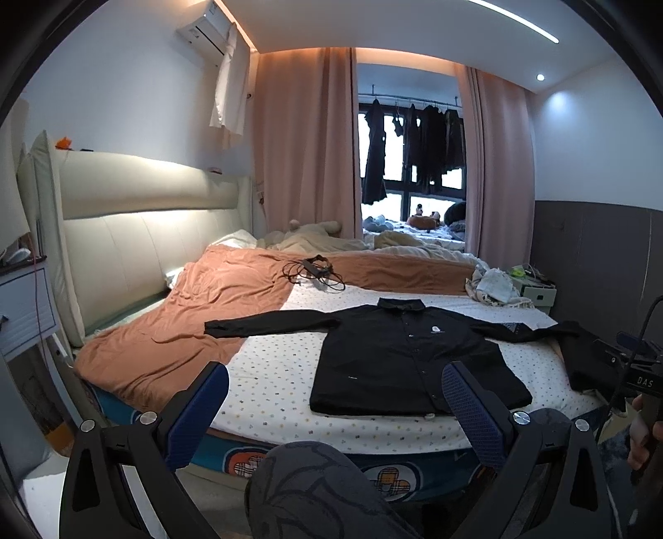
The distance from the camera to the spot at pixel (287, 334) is 0.753 m.
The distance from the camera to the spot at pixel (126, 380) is 0.416 m.
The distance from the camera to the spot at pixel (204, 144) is 1.422 m.
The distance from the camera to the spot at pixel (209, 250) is 1.334 m.
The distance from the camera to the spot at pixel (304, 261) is 1.179 m.
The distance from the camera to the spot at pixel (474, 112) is 1.532 m.
